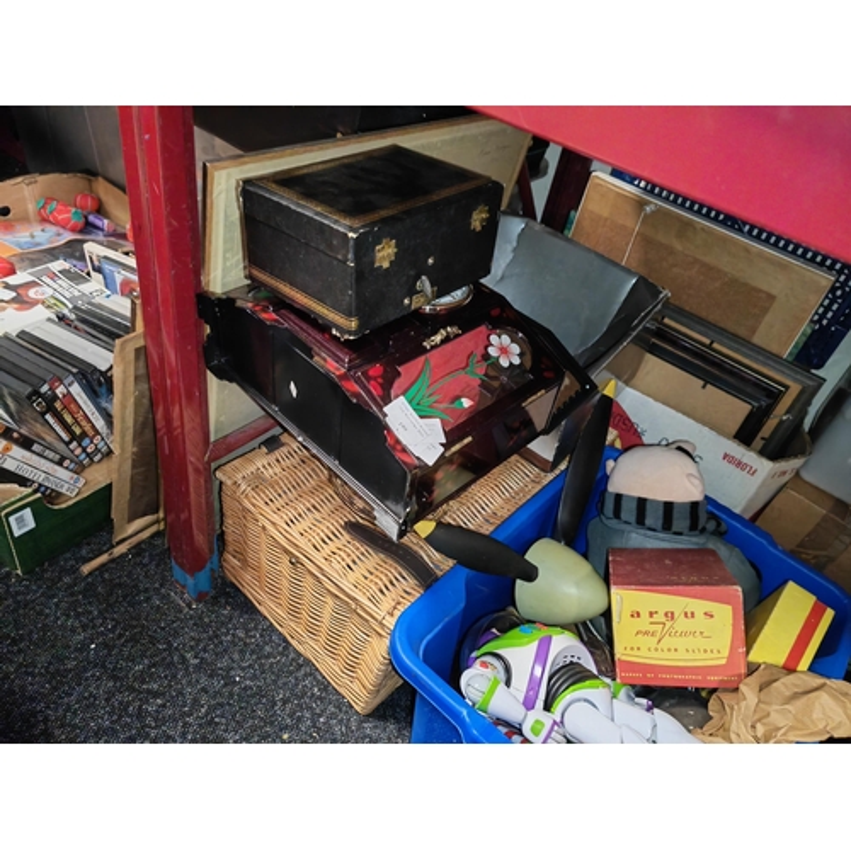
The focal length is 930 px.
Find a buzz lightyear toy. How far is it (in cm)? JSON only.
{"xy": [557, 690], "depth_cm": 95.7}
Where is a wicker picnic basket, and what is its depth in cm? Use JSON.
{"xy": [336, 564], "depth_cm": 99.0}
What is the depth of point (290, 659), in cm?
113.8
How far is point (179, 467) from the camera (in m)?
1.044
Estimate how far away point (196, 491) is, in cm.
107.4
